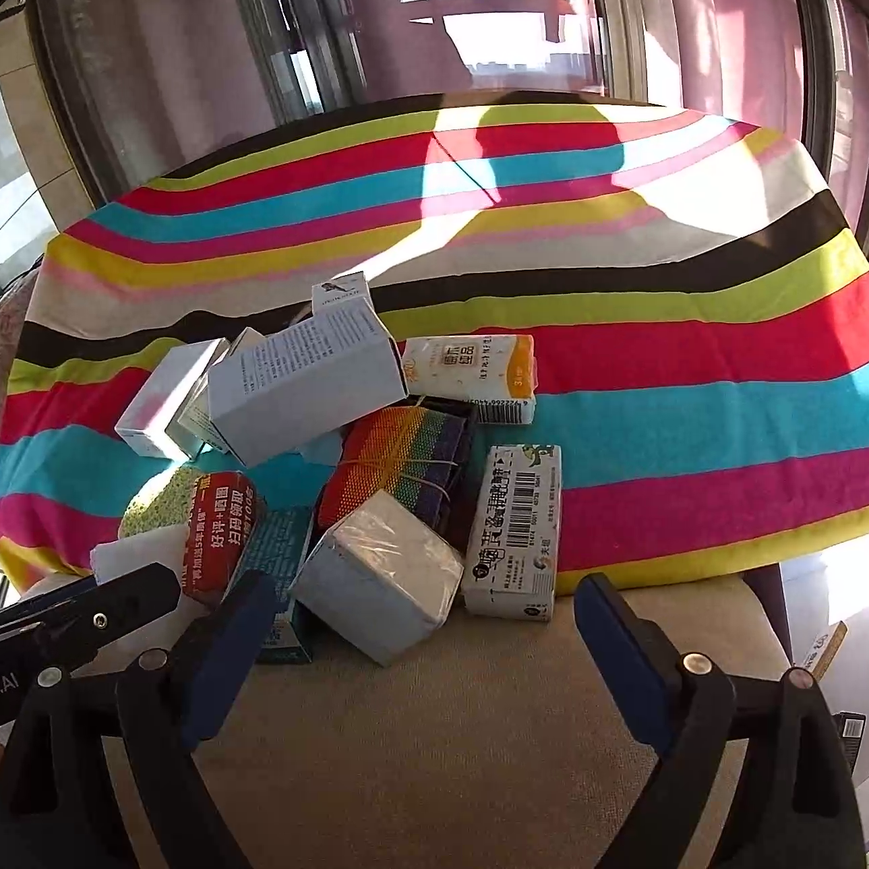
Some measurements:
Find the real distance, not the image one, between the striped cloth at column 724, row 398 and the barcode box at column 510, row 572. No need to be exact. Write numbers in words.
eighteen centimetres
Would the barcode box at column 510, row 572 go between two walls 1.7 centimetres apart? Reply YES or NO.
NO
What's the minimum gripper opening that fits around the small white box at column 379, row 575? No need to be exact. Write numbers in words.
four centimetres
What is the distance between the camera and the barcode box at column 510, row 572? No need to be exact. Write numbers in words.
fourteen centimetres
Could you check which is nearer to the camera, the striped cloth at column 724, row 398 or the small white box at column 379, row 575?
the small white box
